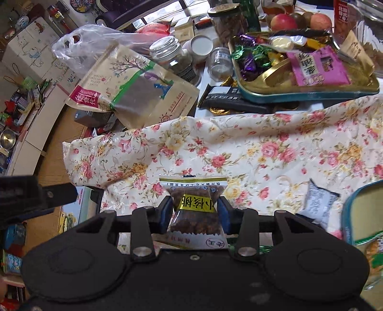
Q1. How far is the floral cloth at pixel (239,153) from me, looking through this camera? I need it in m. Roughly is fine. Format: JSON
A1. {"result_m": 0.27}

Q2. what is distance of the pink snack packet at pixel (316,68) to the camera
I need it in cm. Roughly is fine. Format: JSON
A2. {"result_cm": 21}

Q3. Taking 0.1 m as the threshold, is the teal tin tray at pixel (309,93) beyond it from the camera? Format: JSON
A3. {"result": true}

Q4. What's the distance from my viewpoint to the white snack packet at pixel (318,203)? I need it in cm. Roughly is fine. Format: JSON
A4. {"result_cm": 17}

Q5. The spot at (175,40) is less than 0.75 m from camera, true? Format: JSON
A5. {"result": true}

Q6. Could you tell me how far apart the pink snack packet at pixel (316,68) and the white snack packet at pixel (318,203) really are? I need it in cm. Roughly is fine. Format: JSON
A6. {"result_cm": 21}

